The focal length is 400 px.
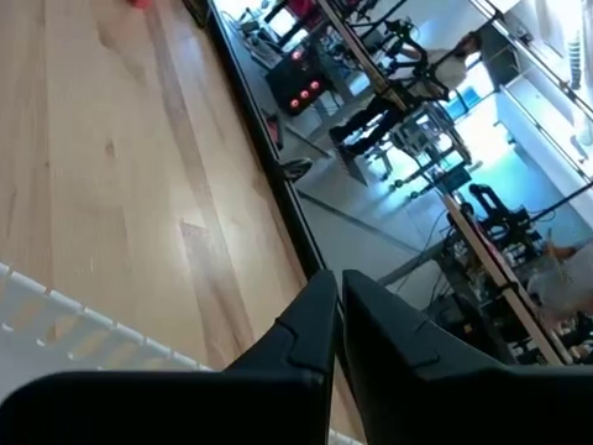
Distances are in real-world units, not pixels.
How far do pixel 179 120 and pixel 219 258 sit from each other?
169 mm

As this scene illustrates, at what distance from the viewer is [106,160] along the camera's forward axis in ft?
0.990

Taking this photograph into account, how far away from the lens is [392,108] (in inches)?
135.82

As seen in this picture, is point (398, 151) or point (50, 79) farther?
point (398, 151)

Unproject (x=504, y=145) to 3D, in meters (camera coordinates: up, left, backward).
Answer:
(0.683, -1.847, -3.472)

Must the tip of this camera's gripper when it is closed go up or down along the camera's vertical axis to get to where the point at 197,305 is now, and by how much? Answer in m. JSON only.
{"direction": "down", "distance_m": 0.040}

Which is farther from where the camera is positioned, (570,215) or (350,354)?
(570,215)

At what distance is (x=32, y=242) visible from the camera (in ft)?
0.726

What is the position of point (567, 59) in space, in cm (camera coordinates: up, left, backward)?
(141.9, -237.1, -338.7)

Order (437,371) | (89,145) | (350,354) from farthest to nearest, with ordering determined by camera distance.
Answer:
(89,145)
(350,354)
(437,371)

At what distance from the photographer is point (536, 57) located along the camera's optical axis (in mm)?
3481

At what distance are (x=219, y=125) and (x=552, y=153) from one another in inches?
146.58

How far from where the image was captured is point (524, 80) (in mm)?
3572

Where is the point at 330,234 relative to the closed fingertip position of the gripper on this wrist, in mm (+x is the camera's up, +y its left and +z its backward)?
(-60, -212, -2532)

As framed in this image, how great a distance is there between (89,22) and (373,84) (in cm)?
323.2

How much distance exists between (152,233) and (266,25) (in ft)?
12.419

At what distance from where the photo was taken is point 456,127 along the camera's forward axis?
3660mm

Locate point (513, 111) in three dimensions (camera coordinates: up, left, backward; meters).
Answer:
(1.001, -1.966, -3.542)

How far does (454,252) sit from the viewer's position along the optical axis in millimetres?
2519

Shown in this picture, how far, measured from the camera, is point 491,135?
139.31 inches

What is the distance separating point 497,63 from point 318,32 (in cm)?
166.7

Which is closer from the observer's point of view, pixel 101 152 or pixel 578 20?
pixel 101 152

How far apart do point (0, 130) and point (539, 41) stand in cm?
434.5

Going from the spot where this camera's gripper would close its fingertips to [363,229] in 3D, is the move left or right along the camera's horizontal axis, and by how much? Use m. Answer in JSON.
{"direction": "right", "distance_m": 0.523}

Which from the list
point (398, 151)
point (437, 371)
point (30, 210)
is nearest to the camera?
point (437, 371)

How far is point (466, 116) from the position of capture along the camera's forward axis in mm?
3662

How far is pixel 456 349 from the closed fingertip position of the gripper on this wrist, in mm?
47
